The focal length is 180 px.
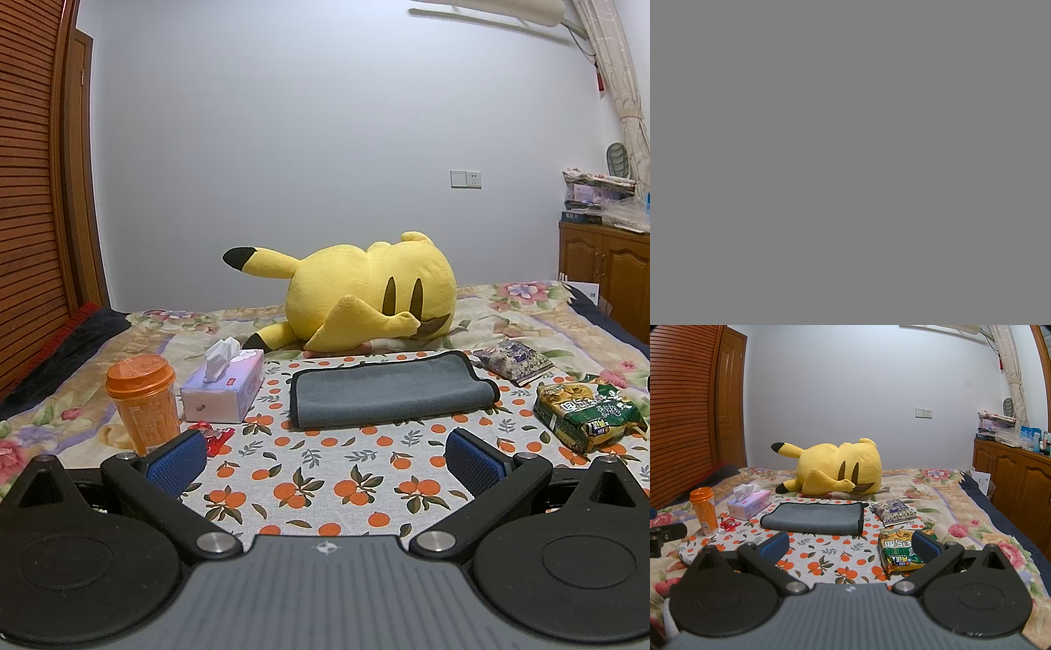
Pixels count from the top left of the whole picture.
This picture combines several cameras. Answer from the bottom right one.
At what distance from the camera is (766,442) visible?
1.92m

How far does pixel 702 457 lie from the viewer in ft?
2.70

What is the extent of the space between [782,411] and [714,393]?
1009 mm

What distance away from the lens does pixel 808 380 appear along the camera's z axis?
1.65 meters

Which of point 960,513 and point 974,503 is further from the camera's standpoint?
point 974,503

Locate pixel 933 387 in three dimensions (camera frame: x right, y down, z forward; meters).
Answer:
(0.825, -1.011, 1.532)

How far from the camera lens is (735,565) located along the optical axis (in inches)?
2.91

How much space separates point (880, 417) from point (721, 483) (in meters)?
1.48

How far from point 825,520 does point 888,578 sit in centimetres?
26.0

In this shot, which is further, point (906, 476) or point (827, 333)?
point (827, 333)

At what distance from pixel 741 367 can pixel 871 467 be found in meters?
2.08

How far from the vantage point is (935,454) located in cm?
174.7

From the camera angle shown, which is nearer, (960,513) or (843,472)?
(960,513)

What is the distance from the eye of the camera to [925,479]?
3.256 ft

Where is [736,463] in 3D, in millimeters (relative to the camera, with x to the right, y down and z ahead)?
(-1294, -289, 1813)

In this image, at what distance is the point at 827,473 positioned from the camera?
30.62 inches

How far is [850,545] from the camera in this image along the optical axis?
17.46 inches
